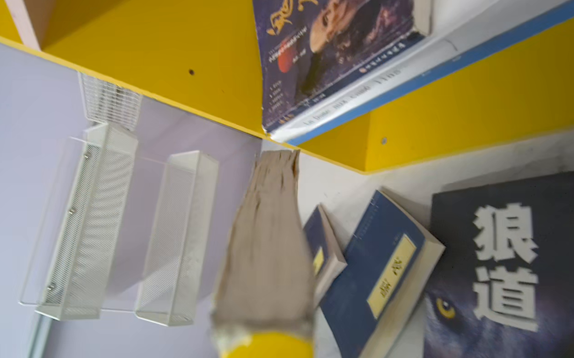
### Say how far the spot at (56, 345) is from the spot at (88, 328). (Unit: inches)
2.3

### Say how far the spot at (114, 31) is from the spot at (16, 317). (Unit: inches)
22.0

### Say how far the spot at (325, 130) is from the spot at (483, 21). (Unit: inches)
6.7

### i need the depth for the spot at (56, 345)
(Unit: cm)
56.1

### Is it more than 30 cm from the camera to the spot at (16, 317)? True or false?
True

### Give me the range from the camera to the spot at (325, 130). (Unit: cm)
33.2

